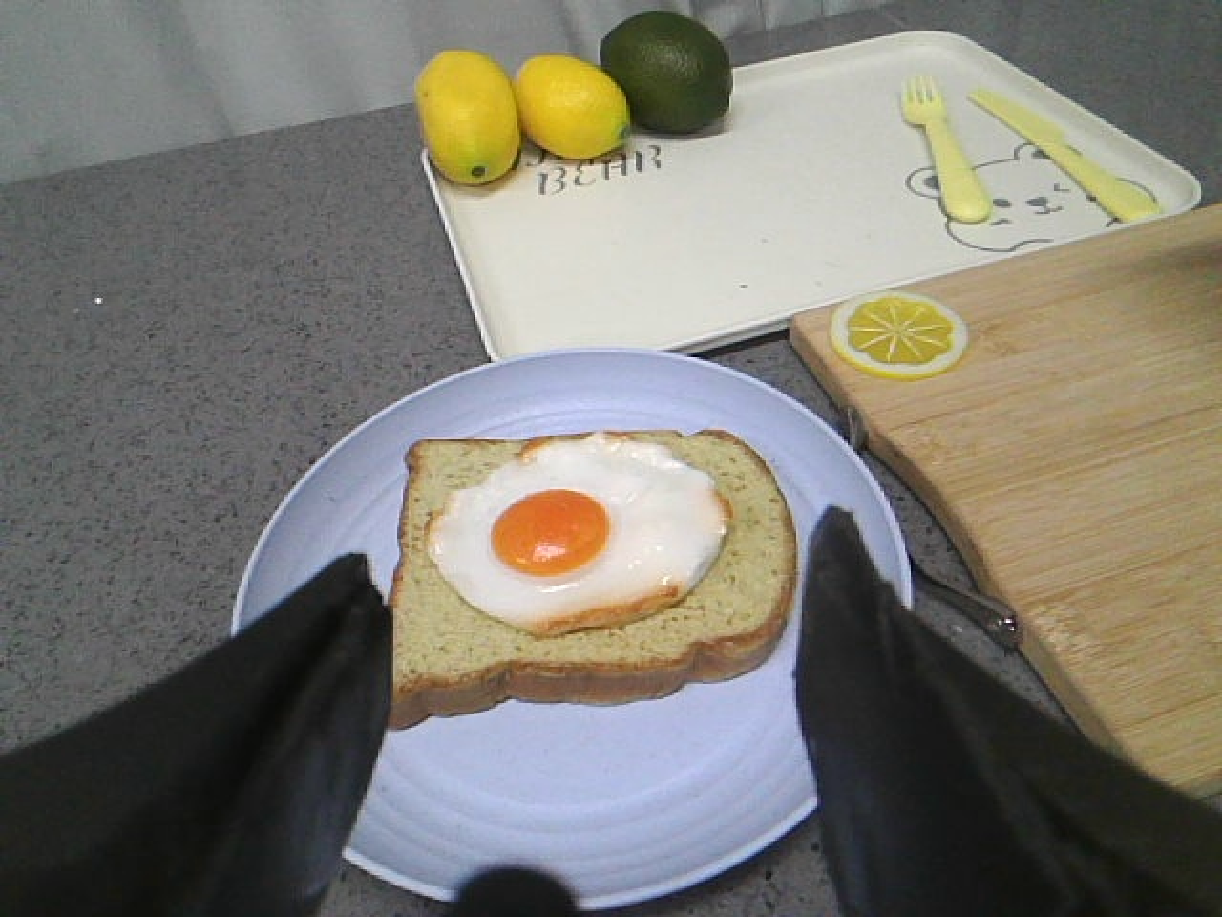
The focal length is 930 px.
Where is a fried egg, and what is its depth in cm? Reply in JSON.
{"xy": [592, 530], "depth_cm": 31.8}
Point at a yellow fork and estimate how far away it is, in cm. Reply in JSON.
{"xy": [965, 201], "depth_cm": 50.0}
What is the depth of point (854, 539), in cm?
11.1
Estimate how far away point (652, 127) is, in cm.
59.1
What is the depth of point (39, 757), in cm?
6.9
